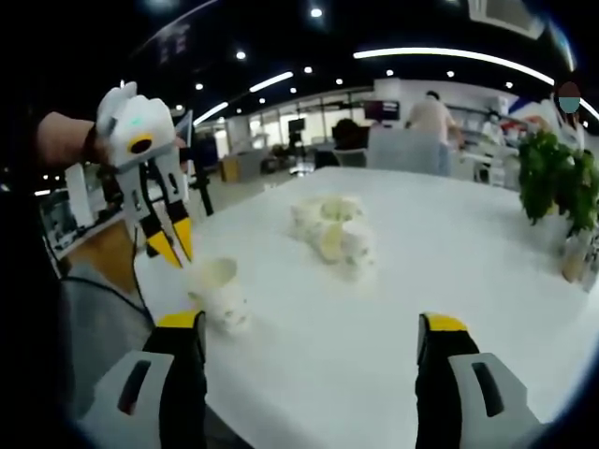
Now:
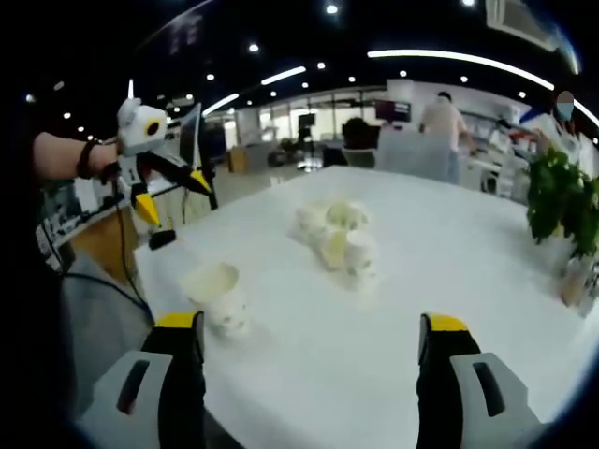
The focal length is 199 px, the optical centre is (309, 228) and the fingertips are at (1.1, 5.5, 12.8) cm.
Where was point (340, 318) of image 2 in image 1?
[340, 307]
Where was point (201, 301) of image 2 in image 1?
[201, 293]
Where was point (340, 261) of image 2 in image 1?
[337, 252]
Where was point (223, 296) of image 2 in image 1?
[223, 288]
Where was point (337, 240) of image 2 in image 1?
[333, 233]
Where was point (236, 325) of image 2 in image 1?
[237, 319]
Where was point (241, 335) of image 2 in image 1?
[243, 330]
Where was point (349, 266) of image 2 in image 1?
[347, 255]
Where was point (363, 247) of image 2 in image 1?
[360, 236]
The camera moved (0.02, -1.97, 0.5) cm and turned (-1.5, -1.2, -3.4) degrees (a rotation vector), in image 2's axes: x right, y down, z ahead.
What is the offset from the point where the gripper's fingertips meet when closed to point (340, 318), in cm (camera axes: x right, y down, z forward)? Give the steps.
Match in image 1: (340, 307)
Lens distortion: too large to triangulate
Depth ≈ 25.5 cm
Right of the camera ≈ 4.3 cm
Down from the camera ≈ 12.6 cm
Offset = (right, down, depth) - fingertips = (4.3, 12.6, 25.5) - (1.1, 5.5, 12.8) = (3.2, 7.1, 12.7) cm
Would the fingertips close on that exact spot? no
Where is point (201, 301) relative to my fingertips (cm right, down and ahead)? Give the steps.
Match in image 1: (201, 293)
Lens distortion: too large to triangulate
Depth ≈ 19.2 cm
Right of the camera ≈ -12.3 cm
Down from the camera ≈ 8.4 cm
Offset = (right, down, depth) - fingertips = (-12.3, 8.4, 19.2) - (1.1, 5.5, 12.8) = (-13.4, 2.9, 6.4) cm
Would the fingertips close on that exact spot? no
